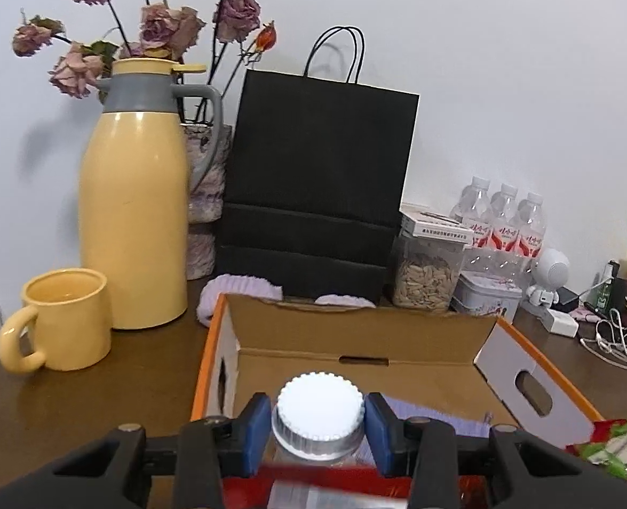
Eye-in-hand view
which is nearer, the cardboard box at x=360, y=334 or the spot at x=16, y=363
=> spot at x=16, y=363
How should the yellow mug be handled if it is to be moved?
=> Grasp it firmly by the handle and keep it upright.
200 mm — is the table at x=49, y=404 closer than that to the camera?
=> Nope.
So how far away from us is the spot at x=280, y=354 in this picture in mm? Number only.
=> 416
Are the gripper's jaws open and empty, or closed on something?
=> Closed on something
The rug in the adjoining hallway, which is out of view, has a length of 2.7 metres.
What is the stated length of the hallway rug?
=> 2.7 metres
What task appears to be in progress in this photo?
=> Moving a white-capped item into or out of a box
